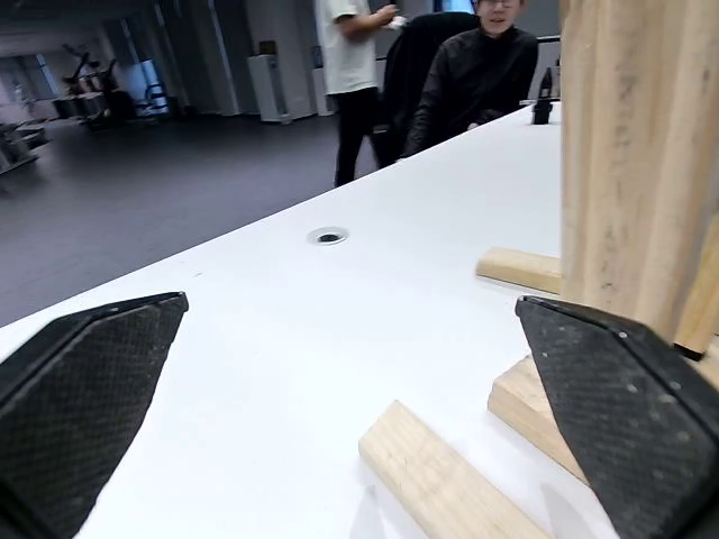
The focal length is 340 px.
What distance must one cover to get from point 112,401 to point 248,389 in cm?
20.0

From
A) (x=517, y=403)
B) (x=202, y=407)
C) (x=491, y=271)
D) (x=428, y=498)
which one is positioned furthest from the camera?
(x=491, y=271)

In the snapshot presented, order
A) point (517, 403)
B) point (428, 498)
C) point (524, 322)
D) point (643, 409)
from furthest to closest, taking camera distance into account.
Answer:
1. point (517, 403)
2. point (428, 498)
3. point (524, 322)
4. point (643, 409)

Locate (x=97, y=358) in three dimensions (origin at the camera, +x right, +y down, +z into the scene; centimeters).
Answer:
(-4.8, 1.3, 6.2)

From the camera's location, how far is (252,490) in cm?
19.3

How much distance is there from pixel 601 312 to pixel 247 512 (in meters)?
0.20

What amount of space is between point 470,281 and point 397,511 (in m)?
0.23

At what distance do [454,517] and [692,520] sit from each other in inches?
5.22

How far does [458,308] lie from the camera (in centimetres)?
31.7

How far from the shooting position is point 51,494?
5.0 cm

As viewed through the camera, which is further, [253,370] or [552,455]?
[253,370]

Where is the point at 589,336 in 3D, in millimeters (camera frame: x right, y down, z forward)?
(44, 9, 66)

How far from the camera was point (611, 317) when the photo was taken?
0.217 ft

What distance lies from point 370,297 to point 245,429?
168mm

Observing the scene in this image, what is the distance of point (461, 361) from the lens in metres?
0.26

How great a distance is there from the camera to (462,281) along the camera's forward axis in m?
0.35

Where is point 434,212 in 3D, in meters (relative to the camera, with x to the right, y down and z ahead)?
(0.113, -0.112, 0.510)

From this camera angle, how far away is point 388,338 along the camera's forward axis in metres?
0.29

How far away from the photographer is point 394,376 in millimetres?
254

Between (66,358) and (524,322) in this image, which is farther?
(524,322)

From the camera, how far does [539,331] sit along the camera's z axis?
0.08m

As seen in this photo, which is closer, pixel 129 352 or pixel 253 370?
pixel 129 352

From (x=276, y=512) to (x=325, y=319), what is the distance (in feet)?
0.54
